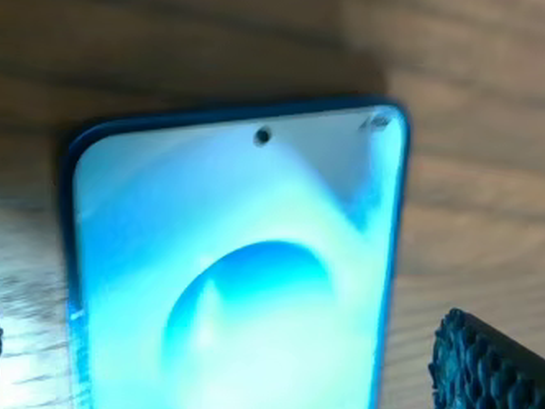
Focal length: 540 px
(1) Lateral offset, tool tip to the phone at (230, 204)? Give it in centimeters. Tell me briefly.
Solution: Probably 0.3 cm right.
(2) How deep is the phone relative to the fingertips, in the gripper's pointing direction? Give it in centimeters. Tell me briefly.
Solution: Around 1.8 cm forward.
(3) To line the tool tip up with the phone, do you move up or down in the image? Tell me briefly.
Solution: Up, as the camera sees it.
